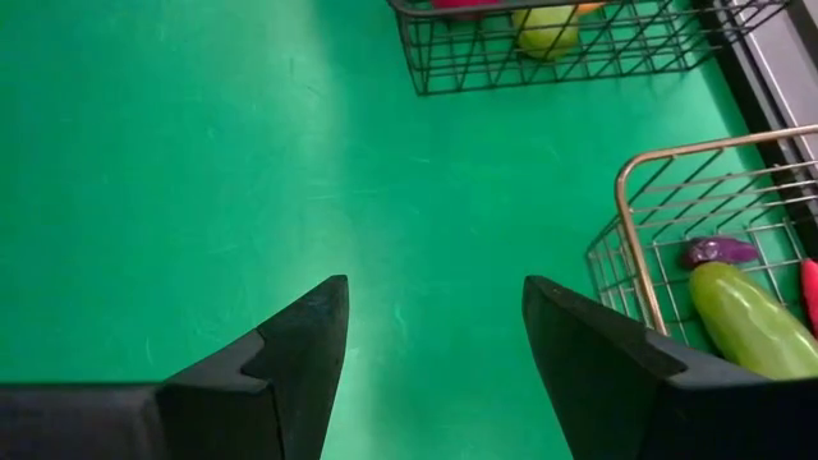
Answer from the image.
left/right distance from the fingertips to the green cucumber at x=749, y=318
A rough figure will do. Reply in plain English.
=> About 20 centimetres right.
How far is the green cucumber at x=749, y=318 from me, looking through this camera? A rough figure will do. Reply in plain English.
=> 25 centimetres, roughly.
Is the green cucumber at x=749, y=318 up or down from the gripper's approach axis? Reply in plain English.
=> It's down.
